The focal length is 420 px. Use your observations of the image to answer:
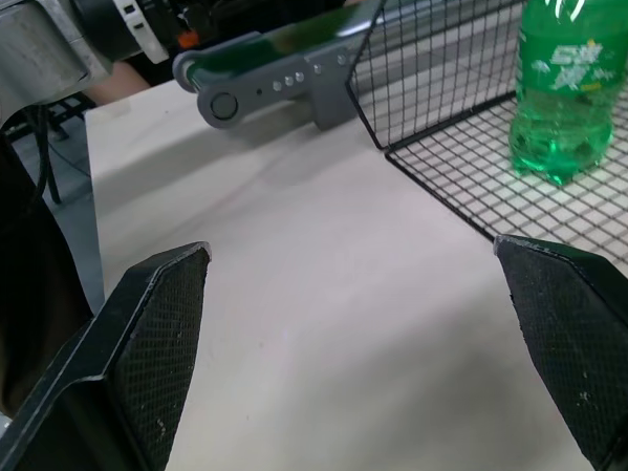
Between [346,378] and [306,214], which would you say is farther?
[306,214]

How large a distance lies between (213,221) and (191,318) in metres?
0.233

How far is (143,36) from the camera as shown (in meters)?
0.238

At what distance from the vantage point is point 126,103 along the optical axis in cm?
55.3

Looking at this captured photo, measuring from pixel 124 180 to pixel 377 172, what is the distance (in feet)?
0.784

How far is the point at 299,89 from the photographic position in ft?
1.114

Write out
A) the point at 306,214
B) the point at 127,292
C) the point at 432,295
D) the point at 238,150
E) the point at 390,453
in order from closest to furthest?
the point at 127,292
the point at 390,453
the point at 432,295
the point at 306,214
the point at 238,150

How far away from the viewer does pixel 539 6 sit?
0.732 feet

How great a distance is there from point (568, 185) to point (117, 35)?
0.296m

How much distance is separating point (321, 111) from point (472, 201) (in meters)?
0.156

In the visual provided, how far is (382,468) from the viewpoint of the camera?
0.167 meters

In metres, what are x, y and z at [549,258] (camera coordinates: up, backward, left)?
(-0.004, -0.078, -0.045)

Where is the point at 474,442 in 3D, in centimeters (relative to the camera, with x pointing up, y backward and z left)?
(-8.4, -16.6, -6.5)

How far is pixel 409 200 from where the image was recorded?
0.285 m

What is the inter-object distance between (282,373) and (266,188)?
0.164 meters

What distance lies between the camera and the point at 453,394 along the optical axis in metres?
0.182

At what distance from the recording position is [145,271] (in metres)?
0.075

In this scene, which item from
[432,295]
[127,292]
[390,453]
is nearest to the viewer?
[127,292]

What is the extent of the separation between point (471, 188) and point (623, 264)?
100mm

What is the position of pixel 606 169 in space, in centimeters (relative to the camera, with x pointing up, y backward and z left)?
(4.4, -27.3, -19.6)

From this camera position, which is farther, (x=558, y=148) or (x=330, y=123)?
(x=330, y=123)

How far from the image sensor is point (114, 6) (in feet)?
0.749

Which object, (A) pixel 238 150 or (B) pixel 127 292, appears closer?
(B) pixel 127 292
